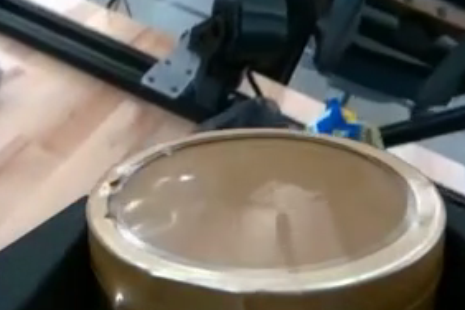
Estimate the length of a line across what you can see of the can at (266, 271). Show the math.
Actual span: about 5.0 cm
Edges: (94, 271), (441, 271)
Apparent span = 441 - 94 = 347 px
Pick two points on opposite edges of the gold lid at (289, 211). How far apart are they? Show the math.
Actual span: about 5.5 cm
Edges: (88, 211), (442, 211)
Apparent span = 442 - 88 = 354 px
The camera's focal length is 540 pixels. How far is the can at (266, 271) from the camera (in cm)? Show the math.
Depth = focal length * actual span / apparent span = 540 * 5.0 / 347 = 7.8 cm
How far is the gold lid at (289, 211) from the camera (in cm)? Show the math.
Depth = focal length * actual span / apparent span = 540 * 5.5 / 354 = 8.4 cm
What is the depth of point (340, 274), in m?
0.069
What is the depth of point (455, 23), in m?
0.295
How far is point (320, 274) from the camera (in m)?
0.070
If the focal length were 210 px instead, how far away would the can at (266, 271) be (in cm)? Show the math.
Depth = focal length * actual span / apparent span = 210 * 5.0 / 347 = 3.0 cm
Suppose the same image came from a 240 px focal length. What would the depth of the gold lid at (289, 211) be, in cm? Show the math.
Depth = focal length * actual span / apparent span = 240 * 5.5 / 354 = 3.7 cm
